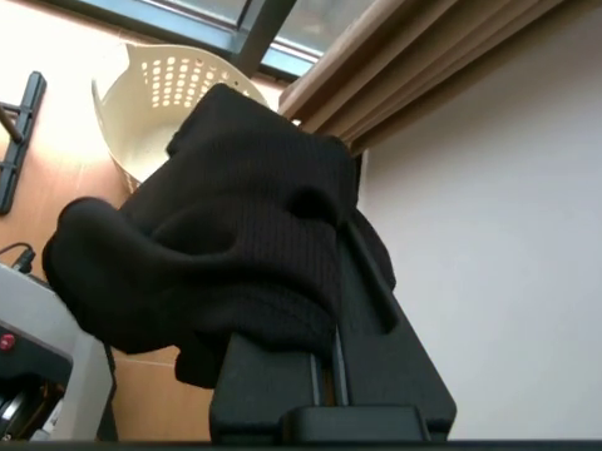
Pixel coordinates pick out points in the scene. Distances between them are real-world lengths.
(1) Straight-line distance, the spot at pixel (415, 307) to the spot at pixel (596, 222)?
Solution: 54.4 cm
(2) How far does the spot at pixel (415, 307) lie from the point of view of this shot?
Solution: 120.9 cm
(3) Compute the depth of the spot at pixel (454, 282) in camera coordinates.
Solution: 108.7 cm
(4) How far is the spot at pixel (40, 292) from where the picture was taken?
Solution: 79.1 cm
